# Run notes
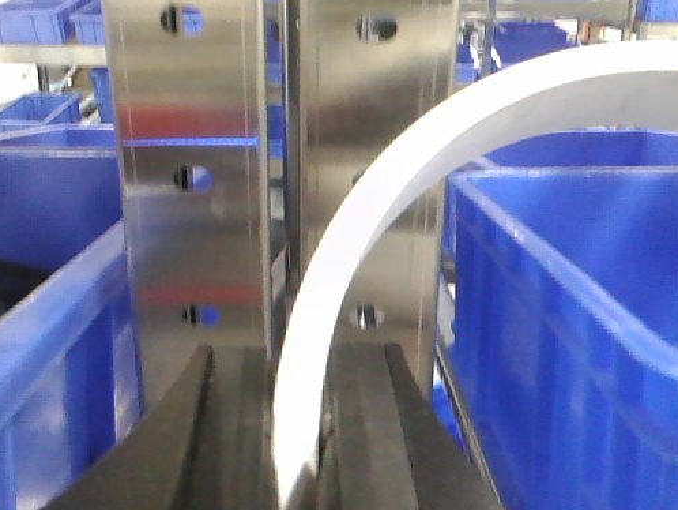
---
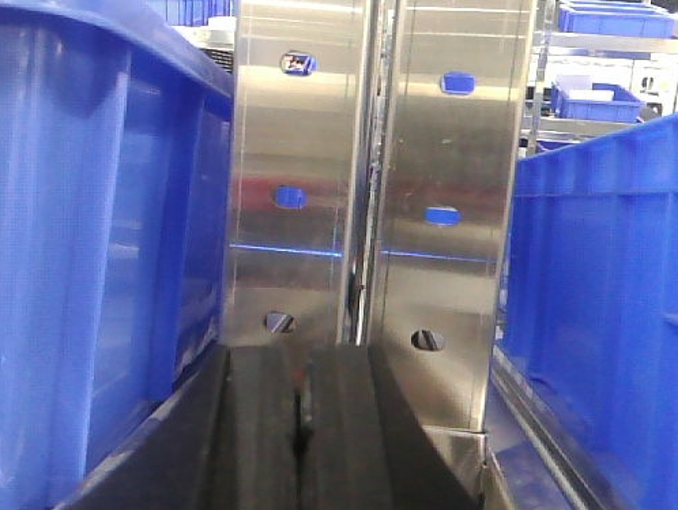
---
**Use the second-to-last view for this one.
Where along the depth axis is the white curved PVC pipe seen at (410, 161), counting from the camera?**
Maybe 110 mm.

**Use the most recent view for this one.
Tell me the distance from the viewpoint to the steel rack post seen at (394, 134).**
I'd estimate 256 mm.

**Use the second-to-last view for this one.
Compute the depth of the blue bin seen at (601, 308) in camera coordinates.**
Maybe 269 mm.

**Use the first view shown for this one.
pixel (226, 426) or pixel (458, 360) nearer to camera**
Pixel (226, 426) is closer.

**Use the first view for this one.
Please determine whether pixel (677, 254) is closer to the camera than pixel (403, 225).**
no

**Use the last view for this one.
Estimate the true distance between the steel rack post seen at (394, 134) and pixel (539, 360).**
I get 208 mm.

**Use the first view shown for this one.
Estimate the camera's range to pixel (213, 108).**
Close to 195 mm.

